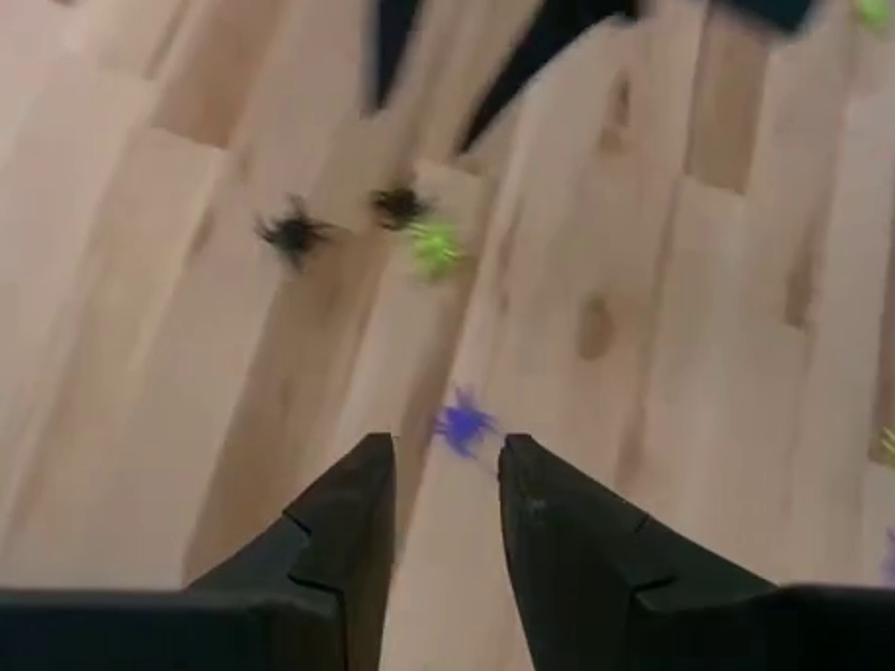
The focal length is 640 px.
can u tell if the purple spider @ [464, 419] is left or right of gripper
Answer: I'd say right.
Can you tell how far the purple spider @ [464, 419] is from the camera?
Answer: 29.4 centimeters, roughly.
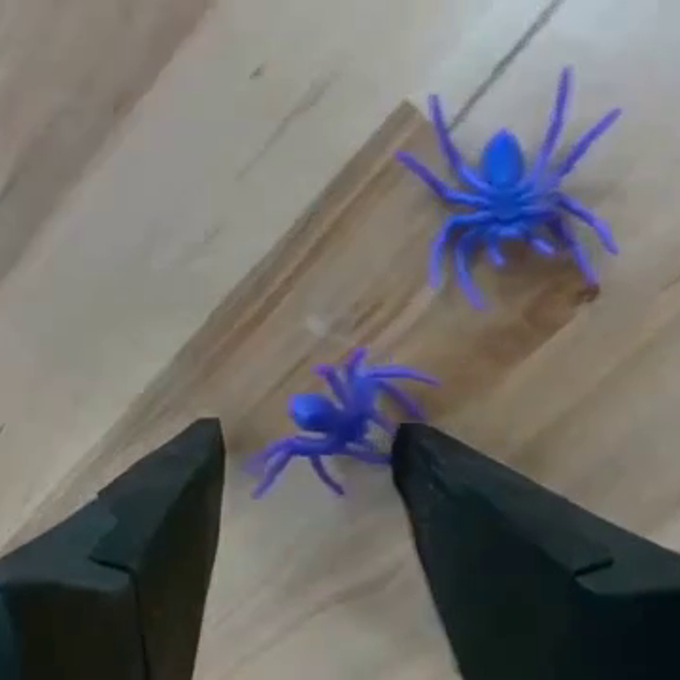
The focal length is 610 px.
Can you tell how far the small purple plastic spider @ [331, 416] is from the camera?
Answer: 10.3 centimeters, roughly.
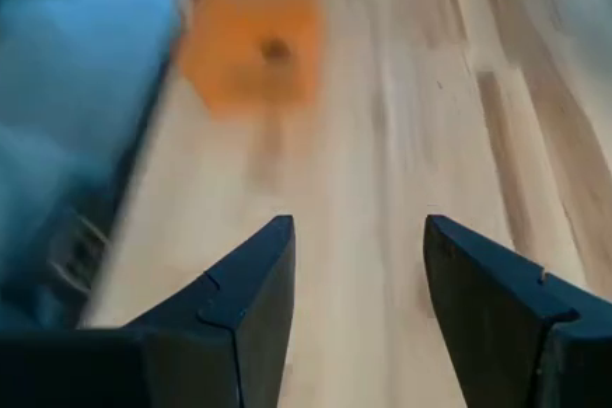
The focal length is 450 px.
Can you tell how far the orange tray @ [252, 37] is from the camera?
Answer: 51.2 centimeters, roughly.
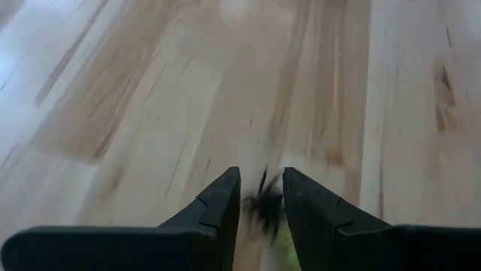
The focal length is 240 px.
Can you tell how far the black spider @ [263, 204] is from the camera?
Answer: 12.1 centimeters, roughly.
